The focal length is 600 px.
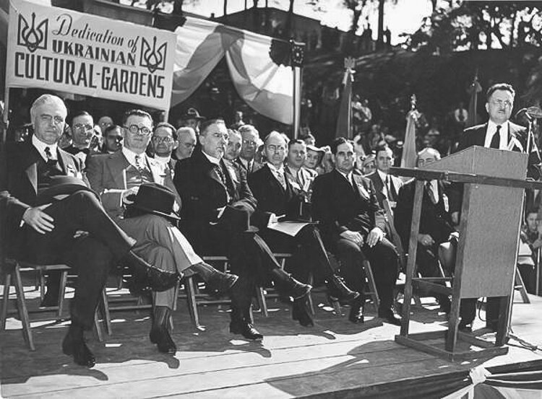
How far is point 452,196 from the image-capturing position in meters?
5.04

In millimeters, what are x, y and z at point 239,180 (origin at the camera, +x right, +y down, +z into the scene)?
(-239, -148, 4535)

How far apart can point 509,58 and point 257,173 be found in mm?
7914

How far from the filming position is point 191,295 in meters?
3.96

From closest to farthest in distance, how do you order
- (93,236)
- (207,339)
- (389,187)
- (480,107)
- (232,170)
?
(93,236) < (207,339) < (232,170) < (389,187) < (480,107)

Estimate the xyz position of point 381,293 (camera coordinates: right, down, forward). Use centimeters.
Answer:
(85, 72, 455)

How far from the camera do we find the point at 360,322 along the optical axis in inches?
171

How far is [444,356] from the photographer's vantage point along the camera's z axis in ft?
11.7

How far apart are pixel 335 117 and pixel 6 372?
321 inches

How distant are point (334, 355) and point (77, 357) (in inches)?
56.4

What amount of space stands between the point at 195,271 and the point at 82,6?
4.19m

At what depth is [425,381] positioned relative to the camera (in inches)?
126

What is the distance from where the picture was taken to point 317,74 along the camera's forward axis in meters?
10.7

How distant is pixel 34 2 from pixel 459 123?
8.13 metres

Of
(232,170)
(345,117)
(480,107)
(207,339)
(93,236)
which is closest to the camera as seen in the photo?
(93,236)

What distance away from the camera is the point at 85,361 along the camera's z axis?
2990mm

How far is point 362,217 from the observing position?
16.1 ft

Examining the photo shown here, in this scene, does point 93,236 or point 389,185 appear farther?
point 389,185

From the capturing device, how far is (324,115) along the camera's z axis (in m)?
10.4

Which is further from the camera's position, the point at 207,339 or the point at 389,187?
the point at 389,187

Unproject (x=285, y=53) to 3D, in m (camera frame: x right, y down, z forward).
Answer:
(0.19, -2.01, 8.22)

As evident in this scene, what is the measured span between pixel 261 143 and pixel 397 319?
2295 millimetres

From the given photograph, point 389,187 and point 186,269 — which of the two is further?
point 389,187
